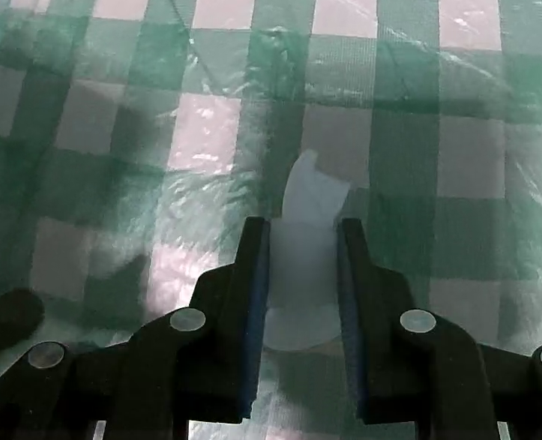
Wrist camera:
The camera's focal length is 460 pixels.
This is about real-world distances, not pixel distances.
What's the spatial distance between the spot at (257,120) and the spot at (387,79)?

About 0.060 metres.

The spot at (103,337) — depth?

That's 0.197 metres.

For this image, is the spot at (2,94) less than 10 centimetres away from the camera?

No.

